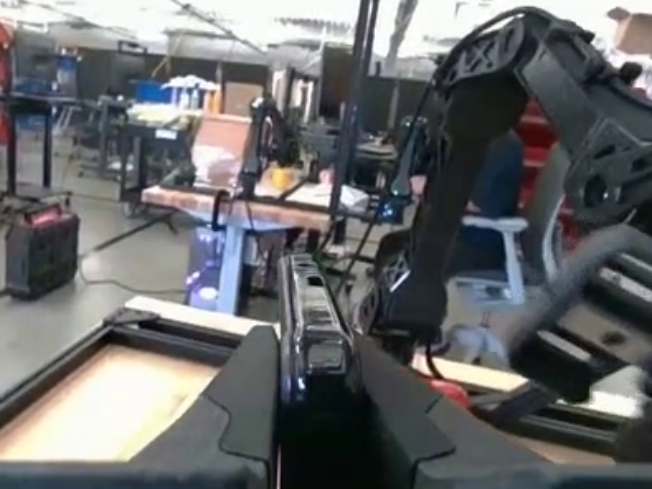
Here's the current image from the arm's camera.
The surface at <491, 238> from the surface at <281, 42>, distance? 3.15m
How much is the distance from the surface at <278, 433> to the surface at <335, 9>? 5.07m
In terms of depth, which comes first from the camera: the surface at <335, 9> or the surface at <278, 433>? the surface at <278, 433>
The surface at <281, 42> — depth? 4.77m
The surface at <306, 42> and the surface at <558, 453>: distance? 4.65m
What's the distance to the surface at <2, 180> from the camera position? 4.32m
